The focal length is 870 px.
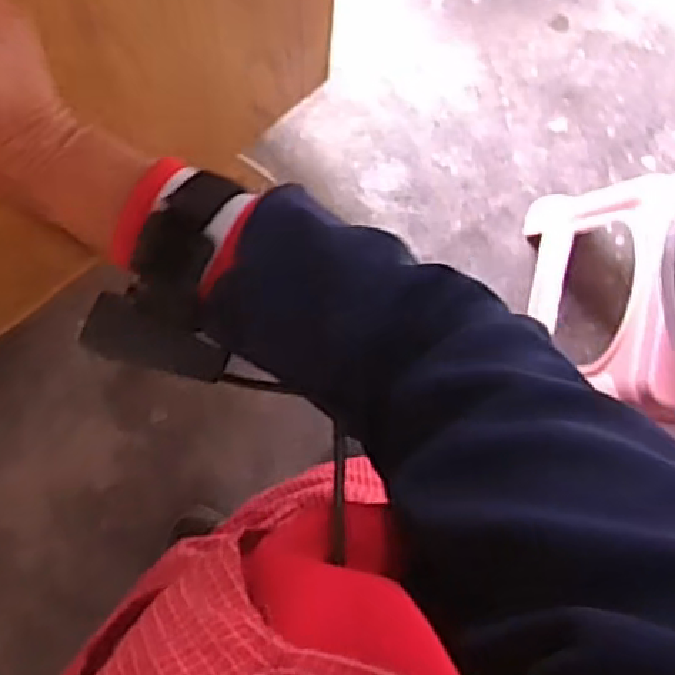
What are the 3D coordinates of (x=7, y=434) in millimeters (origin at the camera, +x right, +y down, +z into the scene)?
(-462, 134, 1271)

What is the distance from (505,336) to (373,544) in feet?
0.336

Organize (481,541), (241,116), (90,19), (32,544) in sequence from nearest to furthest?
(481,541), (90,19), (241,116), (32,544)

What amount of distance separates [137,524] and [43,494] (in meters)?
0.143

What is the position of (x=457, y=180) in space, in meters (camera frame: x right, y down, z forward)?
(0.189, -0.247, 1.338)

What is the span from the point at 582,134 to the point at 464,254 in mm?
282

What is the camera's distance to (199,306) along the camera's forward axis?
0.409m

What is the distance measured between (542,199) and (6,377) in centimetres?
83.5

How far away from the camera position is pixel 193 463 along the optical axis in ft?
4.367

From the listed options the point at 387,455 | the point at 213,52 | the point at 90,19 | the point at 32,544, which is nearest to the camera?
the point at 387,455

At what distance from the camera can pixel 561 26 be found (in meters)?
1.373

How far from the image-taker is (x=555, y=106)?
137.7 centimetres

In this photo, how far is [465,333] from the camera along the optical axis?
14.67 inches

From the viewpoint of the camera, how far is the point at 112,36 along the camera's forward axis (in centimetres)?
64.9

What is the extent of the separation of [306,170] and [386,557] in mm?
1046

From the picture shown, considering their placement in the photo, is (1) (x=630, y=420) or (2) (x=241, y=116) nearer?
(1) (x=630, y=420)

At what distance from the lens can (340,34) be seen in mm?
1365

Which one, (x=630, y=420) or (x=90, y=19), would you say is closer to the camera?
(x=630, y=420)

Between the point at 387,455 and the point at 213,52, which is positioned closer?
the point at 387,455

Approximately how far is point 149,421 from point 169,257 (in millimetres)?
938

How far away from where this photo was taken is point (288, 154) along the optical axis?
4.384 ft

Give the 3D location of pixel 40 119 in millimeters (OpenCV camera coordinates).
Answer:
(-136, -101, 407)

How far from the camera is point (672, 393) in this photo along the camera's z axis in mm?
867
